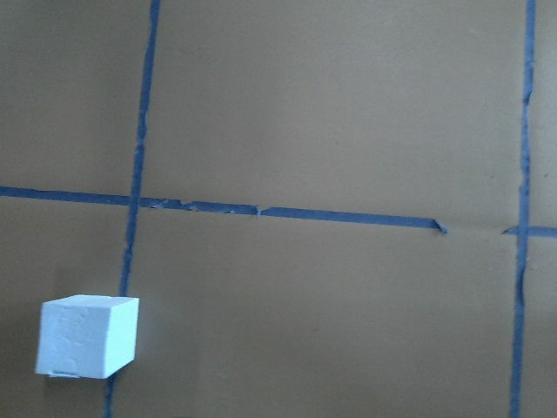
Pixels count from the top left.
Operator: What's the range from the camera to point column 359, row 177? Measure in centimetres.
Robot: Approx. 42.2cm.
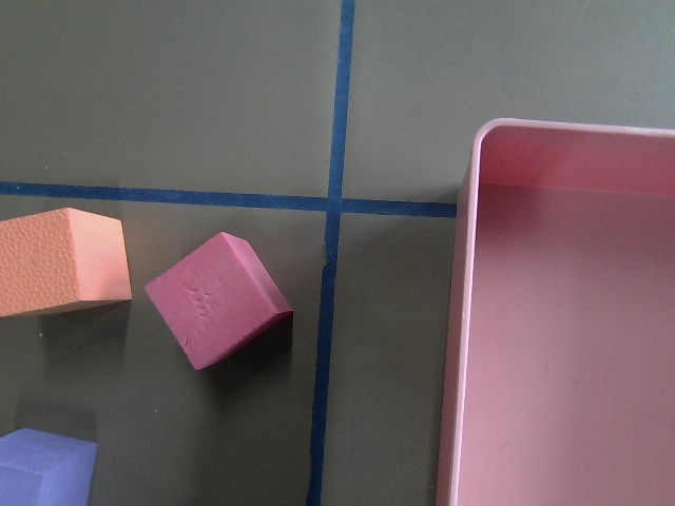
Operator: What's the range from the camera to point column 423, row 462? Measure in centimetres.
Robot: Approx. 33.6cm.
